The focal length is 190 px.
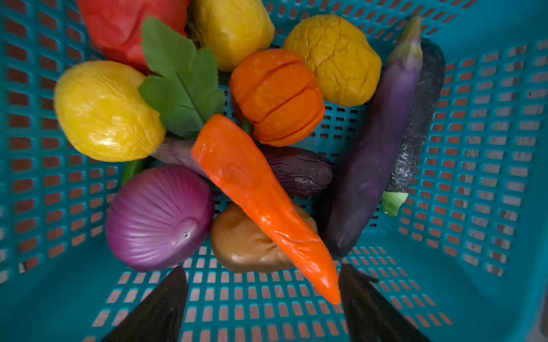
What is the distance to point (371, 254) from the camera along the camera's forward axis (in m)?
0.202

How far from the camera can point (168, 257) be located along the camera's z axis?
5.25 inches

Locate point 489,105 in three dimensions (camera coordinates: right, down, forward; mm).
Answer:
(181, -46, 154)

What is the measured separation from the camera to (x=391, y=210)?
209mm

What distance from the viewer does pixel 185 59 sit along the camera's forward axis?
10.3cm

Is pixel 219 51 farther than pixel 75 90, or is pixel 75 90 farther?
pixel 219 51

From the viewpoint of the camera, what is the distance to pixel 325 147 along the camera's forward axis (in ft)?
0.654

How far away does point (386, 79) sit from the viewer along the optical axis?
6.30 inches

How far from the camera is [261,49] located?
0.148 m

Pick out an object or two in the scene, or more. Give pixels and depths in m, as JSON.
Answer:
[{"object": "orange pumpkin", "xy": [275, 97], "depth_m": 0.130}, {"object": "orange toy carrot", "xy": [252, 189], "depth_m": 0.113}, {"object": "purple onion", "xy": [157, 219], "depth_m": 0.128}]

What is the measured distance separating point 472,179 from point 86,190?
0.313 m

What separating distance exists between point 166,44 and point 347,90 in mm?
125

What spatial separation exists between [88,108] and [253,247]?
12.8 cm

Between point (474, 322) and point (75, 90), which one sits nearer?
point (75, 90)

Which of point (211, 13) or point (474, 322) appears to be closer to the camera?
point (211, 13)

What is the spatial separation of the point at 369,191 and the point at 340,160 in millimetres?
36

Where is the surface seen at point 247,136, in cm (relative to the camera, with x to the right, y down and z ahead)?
(-0.9, -1.7, 11.7)

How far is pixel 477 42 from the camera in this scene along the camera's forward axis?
6.08 inches
